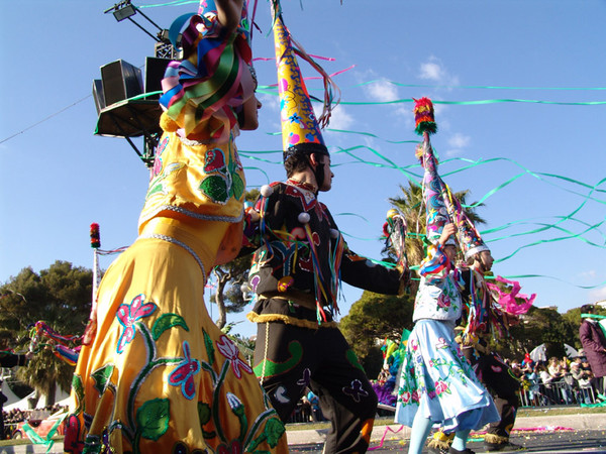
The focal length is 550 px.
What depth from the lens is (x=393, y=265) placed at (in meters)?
3.98

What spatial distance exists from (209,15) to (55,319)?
27.3 metres

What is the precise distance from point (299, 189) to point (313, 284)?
24.7 inches

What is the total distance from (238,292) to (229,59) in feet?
73.7

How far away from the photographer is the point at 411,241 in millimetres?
18953

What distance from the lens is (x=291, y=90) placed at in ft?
13.3

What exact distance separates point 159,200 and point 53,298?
28.7 m

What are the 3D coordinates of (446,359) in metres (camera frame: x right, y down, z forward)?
(1.21, 1.12, 4.65)

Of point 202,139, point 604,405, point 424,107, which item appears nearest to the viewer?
point 202,139

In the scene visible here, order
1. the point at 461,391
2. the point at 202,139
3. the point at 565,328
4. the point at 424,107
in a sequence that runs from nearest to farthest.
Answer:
the point at 202,139 < the point at 461,391 < the point at 424,107 < the point at 565,328

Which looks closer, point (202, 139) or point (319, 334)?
point (202, 139)

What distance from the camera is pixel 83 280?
28.5 metres

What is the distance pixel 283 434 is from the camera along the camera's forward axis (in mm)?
2121

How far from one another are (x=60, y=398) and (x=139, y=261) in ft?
101

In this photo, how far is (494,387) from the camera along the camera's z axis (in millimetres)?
5812

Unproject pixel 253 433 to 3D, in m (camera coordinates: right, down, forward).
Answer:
(-0.18, 0.73, 1.96)

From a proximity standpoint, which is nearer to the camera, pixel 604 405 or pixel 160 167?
pixel 160 167

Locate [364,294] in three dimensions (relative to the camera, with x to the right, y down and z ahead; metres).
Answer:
(2.57, 2.82, 23.14)

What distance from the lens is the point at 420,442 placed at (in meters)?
4.03

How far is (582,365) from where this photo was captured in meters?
14.0

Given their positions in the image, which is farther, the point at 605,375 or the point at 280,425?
the point at 605,375

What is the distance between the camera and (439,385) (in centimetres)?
454

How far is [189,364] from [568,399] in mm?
15857
